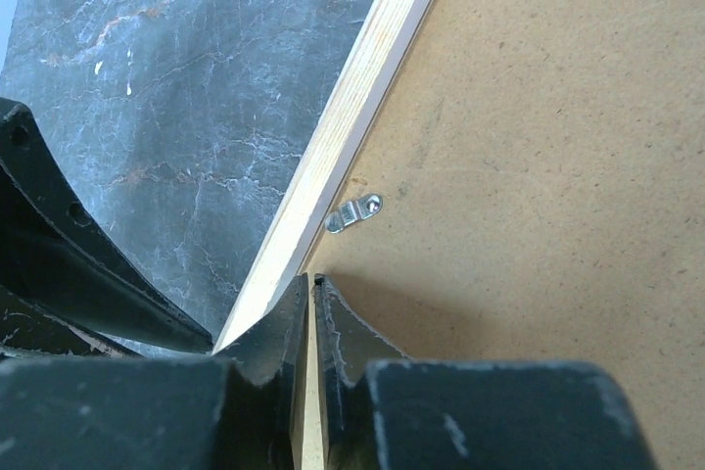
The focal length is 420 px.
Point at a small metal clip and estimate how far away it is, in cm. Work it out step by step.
Pixel: (356, 210)
Edge pixels: (325, 225), (381, 198)
Span in the image = √((381 − 325)² + (225 − 198)²) = 62 px
Physical span ≈ 2.3 cm
Depth = focal length × physical span ÷ span in the image = 420 × 2.3 ÷ 62 = 15.6 cm
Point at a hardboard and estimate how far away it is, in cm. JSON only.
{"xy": [541, 250], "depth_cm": 11.6}
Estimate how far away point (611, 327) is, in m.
0.105
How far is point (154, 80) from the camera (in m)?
0.246
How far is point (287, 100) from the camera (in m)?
0.186
